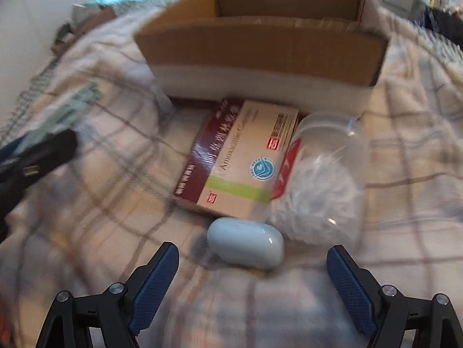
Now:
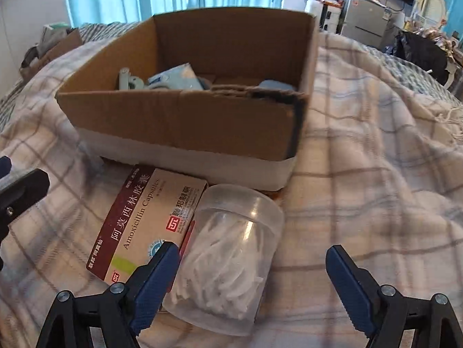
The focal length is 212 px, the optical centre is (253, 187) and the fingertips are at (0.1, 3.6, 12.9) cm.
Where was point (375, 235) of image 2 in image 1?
[435, 161]
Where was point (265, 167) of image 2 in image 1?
[353, 94]
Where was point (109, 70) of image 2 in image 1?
[177, 22]
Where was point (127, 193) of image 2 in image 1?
[218, 121]
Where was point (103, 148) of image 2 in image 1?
[183, 85]
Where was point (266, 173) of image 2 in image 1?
[353, 101]
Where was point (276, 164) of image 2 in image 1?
[362, 92]
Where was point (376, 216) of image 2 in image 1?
[434, 145]
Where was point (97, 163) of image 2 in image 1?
[166, 107]
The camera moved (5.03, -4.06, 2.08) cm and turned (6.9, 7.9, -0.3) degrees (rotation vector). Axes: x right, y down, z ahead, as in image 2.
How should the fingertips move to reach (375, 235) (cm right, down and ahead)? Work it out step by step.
Same point in image 1: (435, 161)
Lens distortion: too large to triangulate
Depth ≈ 13.5 cm
Right of the camera ≈ 9.0 cm
Down from the camera ≈ 3.5 cm
From the fingertips = (right, down, depth) - fingertips = (9.0, 3.5, 13.5) - (0.1, 3.6, 12.9) = (8.9, -0.1, 0.6) cm
If I closed now, would that point be between the fingertips? no
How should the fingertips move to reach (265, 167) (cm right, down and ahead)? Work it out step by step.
Same point in image 1: (353, 94)
Lens distortion: too large to triangulate
Depth ≈ 13.7 cm
Right of the camera = (x - centre x) * depth / focal length = (265 - 253) * 13.7 / 212 = 0.8 cm
Down from the camera = (y - centre y) * depth / focal length = (167 - 187) * 13.7 / 212 = -1.3 cm
From the fingertips = (right, down, depth) - fingertips = (0.8, -1.3, 13.7) - (0.1, 3.6, 12.9) = (0.7, -4.9, 0.8) cm
If I closed now, would that point be between the fingertips? no
